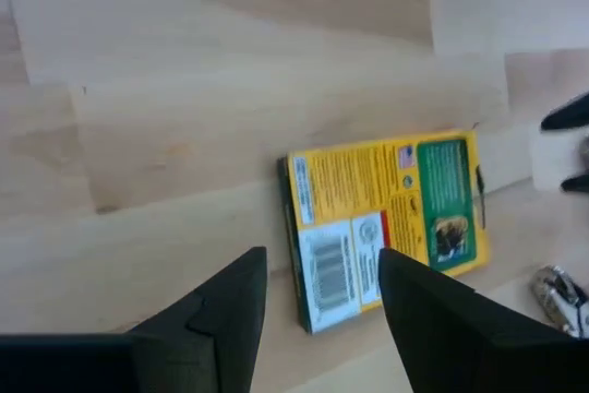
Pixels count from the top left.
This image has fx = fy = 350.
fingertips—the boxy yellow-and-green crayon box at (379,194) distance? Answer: 0.054m
